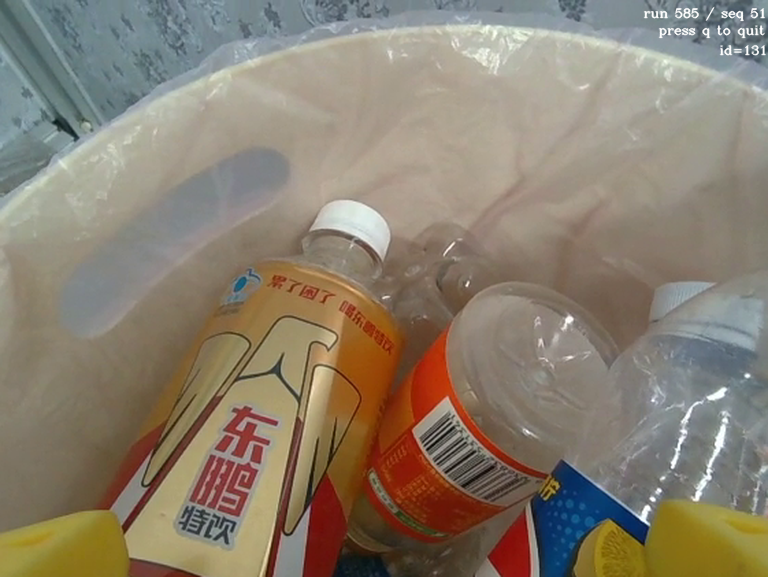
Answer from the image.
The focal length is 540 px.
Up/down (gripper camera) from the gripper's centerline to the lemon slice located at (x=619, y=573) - Down.
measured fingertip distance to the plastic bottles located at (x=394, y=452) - 7 cm.
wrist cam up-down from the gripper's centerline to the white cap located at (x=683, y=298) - Up 1 cm.
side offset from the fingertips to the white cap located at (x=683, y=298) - Right 9 cm.
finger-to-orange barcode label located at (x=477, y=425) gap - 6 cm.
